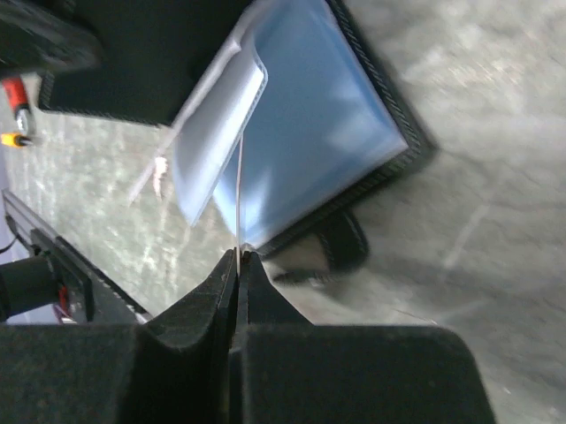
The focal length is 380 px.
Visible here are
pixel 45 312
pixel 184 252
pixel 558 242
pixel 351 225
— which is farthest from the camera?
pixel 45 312

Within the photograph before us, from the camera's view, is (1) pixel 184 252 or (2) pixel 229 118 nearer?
(2) pixel 229 118

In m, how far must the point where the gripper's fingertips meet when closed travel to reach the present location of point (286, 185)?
0.04

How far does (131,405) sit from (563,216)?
11.9cm

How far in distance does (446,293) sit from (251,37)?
11.9 cm

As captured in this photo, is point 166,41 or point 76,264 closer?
point 166,41

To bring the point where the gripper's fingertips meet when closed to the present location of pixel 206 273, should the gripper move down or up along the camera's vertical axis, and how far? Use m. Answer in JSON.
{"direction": "down", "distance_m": 0.021}

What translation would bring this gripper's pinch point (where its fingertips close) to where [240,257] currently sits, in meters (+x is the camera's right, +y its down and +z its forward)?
(0.001, -0.002, -0.014)

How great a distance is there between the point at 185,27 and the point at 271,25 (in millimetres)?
33

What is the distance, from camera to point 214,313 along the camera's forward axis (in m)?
0.08

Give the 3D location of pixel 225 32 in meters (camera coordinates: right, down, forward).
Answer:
(-0.024, -0.074, 0.155)

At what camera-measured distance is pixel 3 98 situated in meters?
0.52

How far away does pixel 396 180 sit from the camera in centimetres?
14.0

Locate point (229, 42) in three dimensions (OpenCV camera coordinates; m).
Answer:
(-0.022, -0.069, 0.155)

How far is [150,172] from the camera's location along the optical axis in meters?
0.26

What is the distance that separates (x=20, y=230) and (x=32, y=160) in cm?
18.2

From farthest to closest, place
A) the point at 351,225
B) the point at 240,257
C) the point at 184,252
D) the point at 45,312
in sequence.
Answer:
1. the point at 45,312
2. the point at 184,252
3. the point at 351,225
4. the point at 240,257

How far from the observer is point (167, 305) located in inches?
11.21

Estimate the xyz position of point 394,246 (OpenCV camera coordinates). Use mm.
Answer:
(41, 13, 146)

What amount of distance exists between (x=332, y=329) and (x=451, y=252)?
0.11m

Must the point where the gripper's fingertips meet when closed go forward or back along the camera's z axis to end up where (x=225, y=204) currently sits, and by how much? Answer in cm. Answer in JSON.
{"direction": "forward", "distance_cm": 3.6}

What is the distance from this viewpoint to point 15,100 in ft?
1.43

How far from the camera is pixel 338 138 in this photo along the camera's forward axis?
0.14 meters

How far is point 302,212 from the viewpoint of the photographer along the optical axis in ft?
0.53

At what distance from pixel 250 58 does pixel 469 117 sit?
0.260 ft

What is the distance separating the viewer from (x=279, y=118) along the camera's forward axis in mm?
156

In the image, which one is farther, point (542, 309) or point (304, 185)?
point (304, 185)
